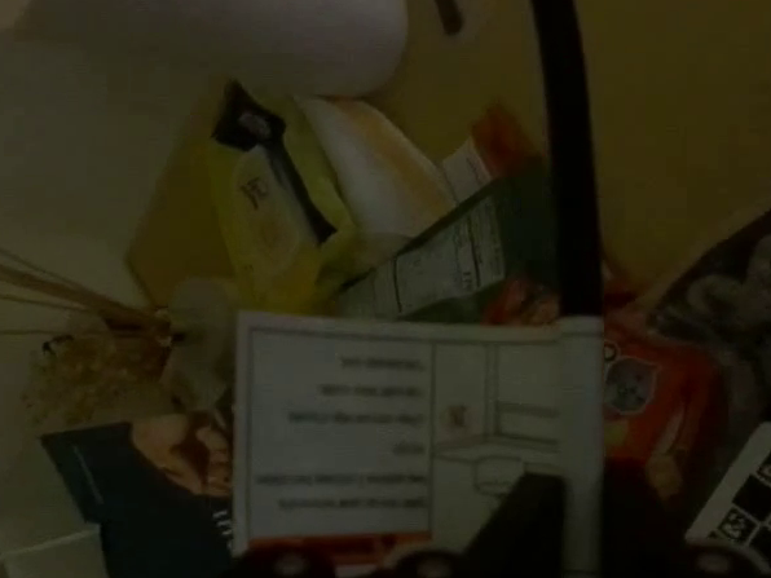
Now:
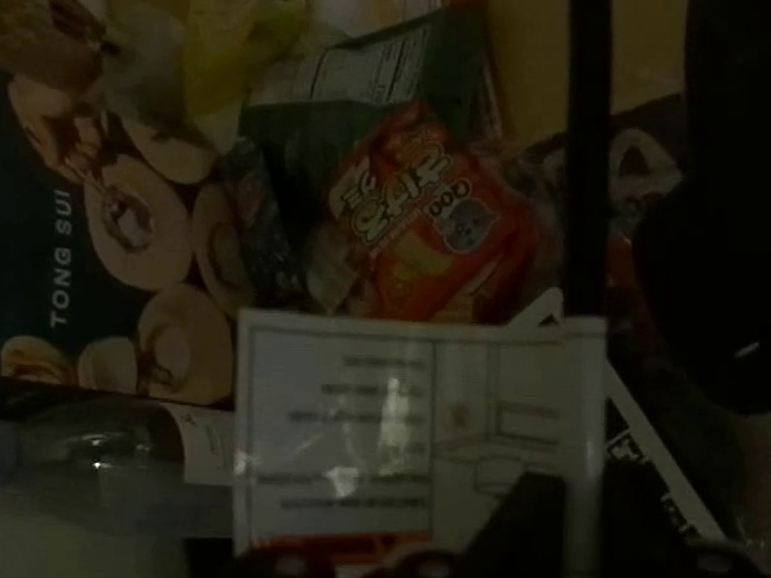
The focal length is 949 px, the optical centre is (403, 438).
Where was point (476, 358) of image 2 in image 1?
moved
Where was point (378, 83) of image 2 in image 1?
[461, 272]
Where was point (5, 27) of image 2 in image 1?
[92, 372]
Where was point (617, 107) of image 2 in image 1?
[739, 215]
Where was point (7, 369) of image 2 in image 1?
out of view
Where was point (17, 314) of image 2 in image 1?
out of view
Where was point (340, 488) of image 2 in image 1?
moved
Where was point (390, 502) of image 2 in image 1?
moved
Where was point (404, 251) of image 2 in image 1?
hidden
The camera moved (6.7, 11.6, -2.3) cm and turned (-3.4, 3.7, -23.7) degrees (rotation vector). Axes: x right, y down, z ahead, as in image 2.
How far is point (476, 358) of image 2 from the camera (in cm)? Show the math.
Same point in image 1: it moved, so can't triangulate
Depth by eye ≈ 17.8 cm
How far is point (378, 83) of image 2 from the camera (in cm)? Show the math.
Same point in image 1: (461, 272)
Lens distortion: small
With the camera's turn undone = (461, 272) rotated by (3.4, -3.7, 23.7) degrees = (475, 241)
Disparity in y = 241 - 83 = 158 px
Pixels from centre = 241 - 438 = -197 px
Depth = (focal length × move down - pixels from centre × move ahead) / disparity = (949 × 11.6 - (-197) × (-2.3)) / 158 = (11008.4 - 453.1) / 158 = 10555.3 / 158 = 66.8 cm
